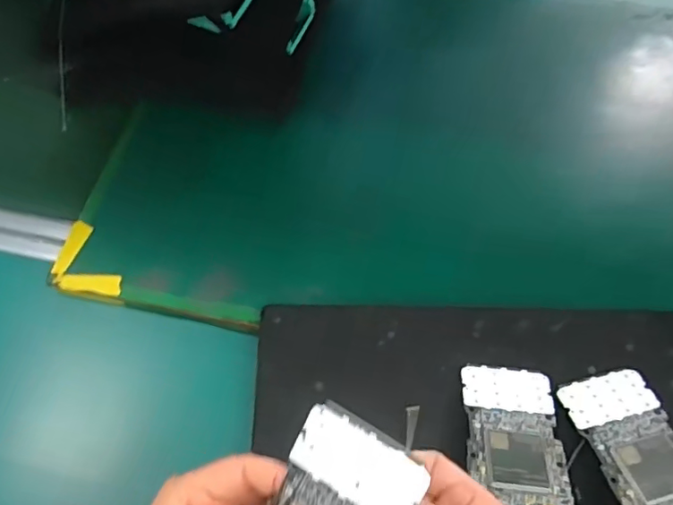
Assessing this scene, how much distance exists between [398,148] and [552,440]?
0.299 meters

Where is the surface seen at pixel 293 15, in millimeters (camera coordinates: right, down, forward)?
(-45, -236, 546)

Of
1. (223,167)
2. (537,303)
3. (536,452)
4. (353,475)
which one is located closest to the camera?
(353,475)

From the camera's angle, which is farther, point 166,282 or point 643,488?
point 166,282

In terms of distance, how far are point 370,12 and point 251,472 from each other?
0.545 metres

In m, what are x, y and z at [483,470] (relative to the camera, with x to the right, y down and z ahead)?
(0.100, 0.150, 0.367)

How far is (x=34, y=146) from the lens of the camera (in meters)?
0.634

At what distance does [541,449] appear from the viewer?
0.377 meters

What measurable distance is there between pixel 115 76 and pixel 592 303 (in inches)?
20.00

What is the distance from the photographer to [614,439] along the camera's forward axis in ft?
1.275

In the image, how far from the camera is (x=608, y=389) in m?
0.417

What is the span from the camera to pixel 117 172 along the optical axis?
53.5 cm

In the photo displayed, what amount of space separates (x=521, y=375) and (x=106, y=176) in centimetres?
42.5

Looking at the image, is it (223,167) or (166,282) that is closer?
(166,282)

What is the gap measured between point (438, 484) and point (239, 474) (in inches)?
4.67

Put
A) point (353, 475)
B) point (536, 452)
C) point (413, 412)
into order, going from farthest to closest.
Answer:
point (536, 452)
point (413, 412)
point (353, 475)

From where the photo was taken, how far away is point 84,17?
1.844 feet

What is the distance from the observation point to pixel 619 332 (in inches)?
17.38

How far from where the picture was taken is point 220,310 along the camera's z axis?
0.453 meters

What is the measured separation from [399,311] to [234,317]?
0.139m

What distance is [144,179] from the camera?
53.3 cm

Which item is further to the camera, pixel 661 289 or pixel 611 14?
pixel 611 14

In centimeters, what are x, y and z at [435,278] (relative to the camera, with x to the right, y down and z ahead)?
(8.3, 2.3, 46.0)
